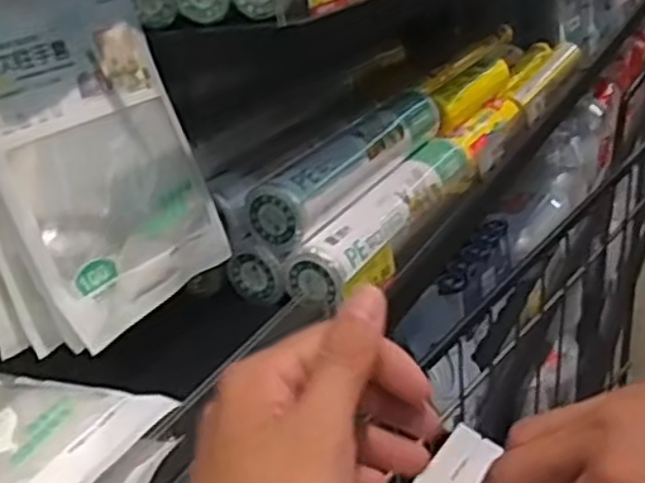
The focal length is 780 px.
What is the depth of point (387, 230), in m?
0.739
